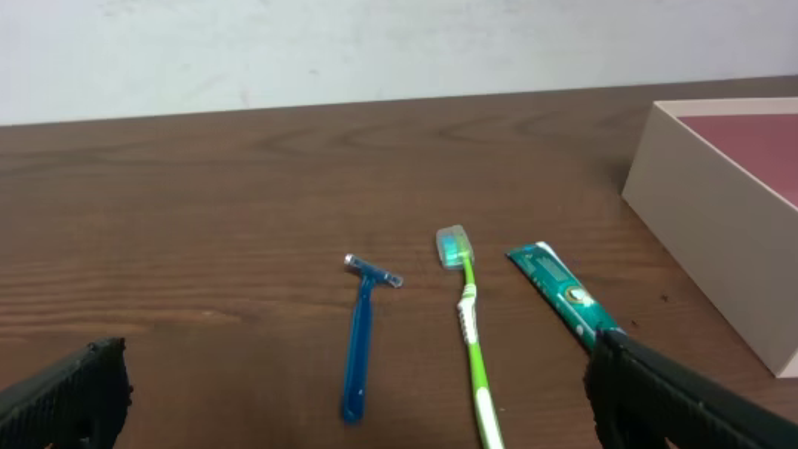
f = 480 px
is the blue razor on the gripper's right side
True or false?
true

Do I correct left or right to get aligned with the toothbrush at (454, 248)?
right

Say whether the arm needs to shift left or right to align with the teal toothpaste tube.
right

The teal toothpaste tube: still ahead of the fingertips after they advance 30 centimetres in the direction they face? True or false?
false

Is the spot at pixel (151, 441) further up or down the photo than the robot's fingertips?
down

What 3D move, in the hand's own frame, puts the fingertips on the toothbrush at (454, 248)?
right by 8.0 centimetres, down by 12.5 centimetres, forward by 23.2 centimetres

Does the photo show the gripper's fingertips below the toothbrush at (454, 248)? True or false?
true

